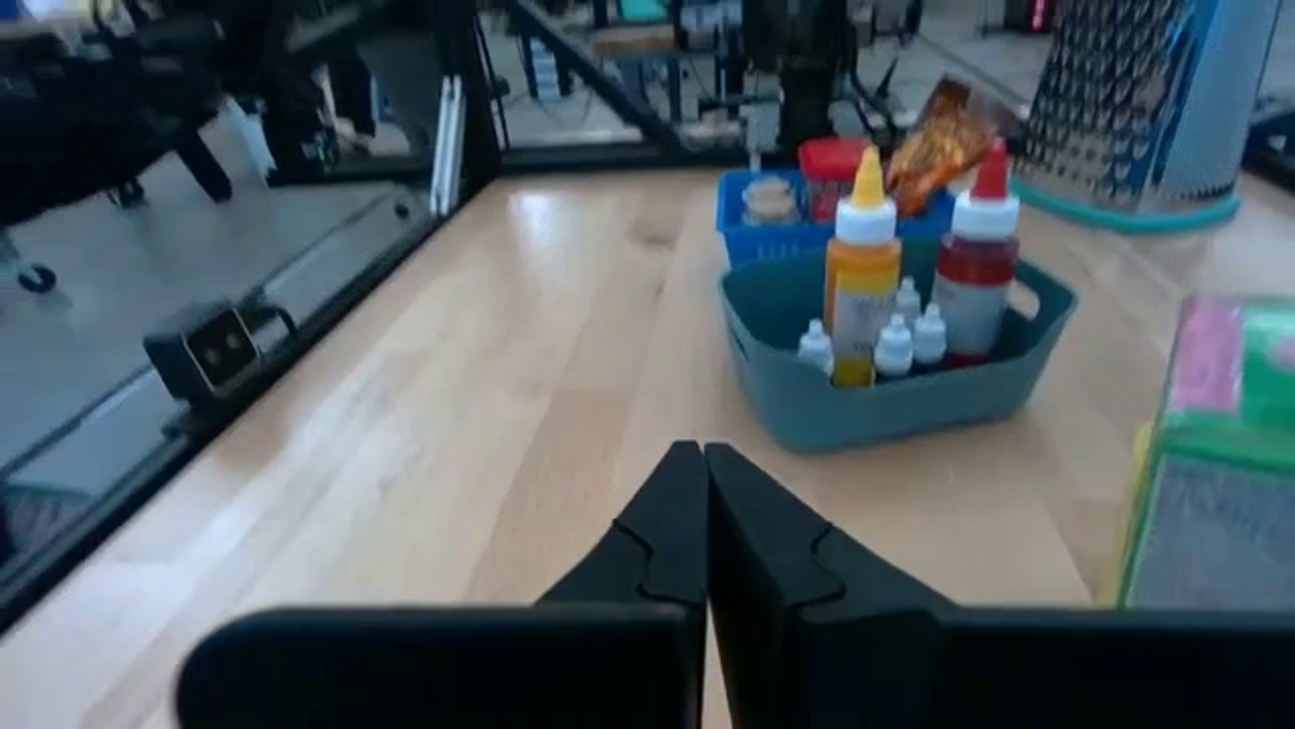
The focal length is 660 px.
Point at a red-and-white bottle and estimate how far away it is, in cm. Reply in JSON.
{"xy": [982, 246], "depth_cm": 30.2}
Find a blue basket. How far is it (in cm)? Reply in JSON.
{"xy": [753, 241], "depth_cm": 40.7}
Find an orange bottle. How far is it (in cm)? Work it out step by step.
Location: (865, 244)
Endpoints: (826, 266), (899, 266)
Apparent size = 899 - 826 = 73 px
Physical size ≈ 3.4 cm
Distance = focal length · physical size / apparent size = 660 · 3.4 / 73 = 30.7 cm
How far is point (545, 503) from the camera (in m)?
0.30
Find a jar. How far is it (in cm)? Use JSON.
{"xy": [830, 154], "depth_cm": 42.7}
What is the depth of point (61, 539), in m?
0.31
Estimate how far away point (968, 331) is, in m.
0.32
